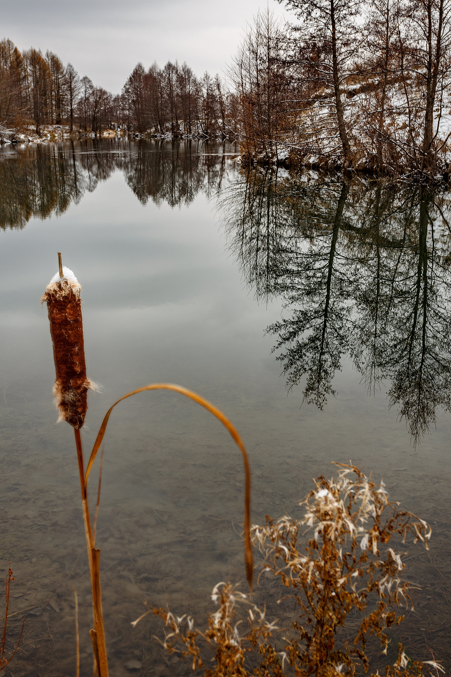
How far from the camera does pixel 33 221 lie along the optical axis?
14.1 meters

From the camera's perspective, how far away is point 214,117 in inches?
2706

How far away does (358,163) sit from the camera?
868 inches

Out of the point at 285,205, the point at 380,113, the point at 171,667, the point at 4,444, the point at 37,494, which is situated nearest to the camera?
the point at 171,667

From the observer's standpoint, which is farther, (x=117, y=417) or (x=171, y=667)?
(x=117, y=417)

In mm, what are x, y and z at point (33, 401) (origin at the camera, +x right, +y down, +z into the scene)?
(-1796, 582, 4898)

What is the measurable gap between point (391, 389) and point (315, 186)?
15.0 m

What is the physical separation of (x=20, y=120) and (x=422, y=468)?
67.0 m

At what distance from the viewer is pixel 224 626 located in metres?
1.34

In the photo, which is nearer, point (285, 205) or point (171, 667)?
point (171, 667)

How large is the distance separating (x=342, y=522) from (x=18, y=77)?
284 feet

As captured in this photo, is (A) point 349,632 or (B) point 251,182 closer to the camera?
(A) point 349,632

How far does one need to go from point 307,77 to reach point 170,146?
3769 cm

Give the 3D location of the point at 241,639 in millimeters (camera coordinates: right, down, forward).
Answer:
(41, 824, 1488)

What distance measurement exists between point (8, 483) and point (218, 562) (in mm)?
1645

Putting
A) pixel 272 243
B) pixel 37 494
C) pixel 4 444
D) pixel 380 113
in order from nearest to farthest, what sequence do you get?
pixel 37 494, pixel 4 444, pixel 272 243, pixel 380 113

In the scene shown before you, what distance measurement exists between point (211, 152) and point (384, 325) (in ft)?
135

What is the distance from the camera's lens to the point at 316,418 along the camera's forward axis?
459cm

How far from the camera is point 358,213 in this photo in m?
13.4

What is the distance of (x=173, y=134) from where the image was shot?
76.6 metres

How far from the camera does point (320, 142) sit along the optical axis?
23022 mm

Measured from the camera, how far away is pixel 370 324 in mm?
6805

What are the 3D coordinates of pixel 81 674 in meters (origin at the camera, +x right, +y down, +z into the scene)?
(-0.64, 1.50, 2.39)
